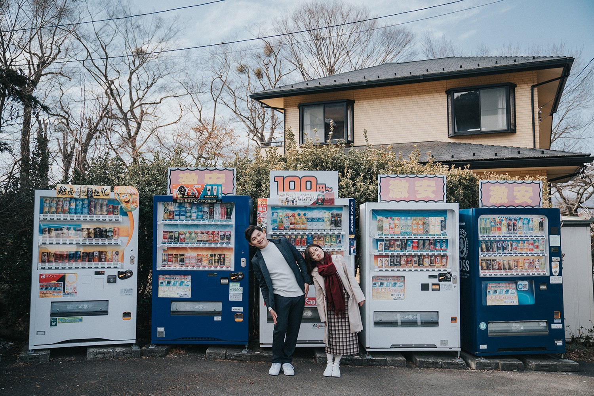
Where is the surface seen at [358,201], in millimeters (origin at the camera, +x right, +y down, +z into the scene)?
(1063, 58, 6559)

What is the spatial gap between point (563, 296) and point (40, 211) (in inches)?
303

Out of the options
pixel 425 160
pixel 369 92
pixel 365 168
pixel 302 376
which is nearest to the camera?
pixel 302 376

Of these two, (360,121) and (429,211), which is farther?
(360,121)

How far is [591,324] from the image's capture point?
20.0ft

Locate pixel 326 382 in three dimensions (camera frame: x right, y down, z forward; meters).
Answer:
(0.35, 2.21, 4.58)

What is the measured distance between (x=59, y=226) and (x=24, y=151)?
4164 millimetres

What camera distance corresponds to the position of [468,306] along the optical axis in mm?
5508

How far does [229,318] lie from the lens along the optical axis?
539 cm

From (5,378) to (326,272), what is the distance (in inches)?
159

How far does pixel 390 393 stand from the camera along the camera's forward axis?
4309 mm

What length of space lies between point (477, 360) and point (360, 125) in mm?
9495

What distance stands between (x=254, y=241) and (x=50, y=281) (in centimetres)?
295

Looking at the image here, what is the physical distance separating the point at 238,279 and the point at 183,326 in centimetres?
101

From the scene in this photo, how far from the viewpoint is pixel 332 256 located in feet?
16.4

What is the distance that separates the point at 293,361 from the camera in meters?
5.28

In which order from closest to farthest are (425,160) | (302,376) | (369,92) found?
(302,376) → (425,160) → (369,92)

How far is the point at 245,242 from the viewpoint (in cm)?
539

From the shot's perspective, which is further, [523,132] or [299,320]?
[523,132]

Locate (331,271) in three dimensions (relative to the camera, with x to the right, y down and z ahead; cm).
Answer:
(43, 91, 473)

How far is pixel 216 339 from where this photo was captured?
5395 mm

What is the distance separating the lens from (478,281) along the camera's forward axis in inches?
208

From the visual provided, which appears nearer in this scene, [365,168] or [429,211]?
[429,211]
